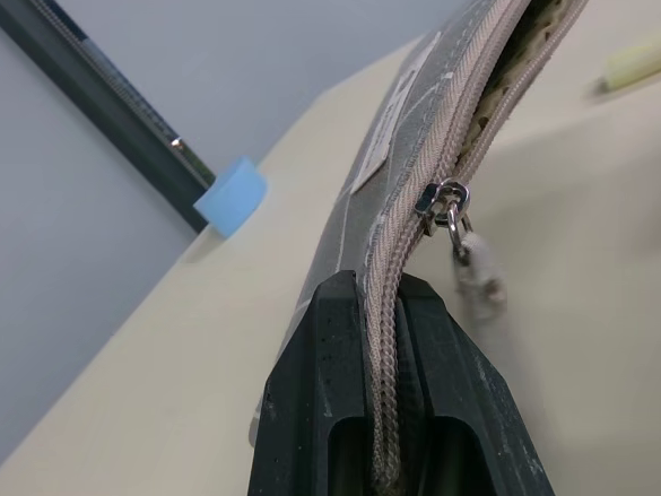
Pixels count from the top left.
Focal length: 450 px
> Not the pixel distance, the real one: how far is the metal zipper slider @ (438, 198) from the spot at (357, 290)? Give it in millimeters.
23 millimeters
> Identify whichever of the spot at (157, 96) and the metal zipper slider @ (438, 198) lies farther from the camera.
The spot at (157, 96)
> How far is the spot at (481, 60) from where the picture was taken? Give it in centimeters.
8.6 centimeters
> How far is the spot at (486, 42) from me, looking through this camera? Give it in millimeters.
86 millimeters
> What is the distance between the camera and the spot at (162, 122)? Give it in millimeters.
809 millimeters
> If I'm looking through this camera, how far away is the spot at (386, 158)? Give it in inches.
4.2 inches
